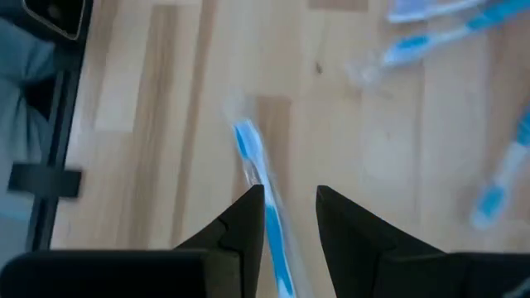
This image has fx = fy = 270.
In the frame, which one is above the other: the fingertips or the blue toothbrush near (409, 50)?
The blue toothbrush near (409, 50)
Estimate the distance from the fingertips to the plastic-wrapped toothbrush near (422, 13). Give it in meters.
About 0.176m
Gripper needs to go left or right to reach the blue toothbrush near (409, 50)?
Right
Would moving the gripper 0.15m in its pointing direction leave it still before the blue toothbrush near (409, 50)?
No
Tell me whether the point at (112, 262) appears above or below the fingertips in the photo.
Below
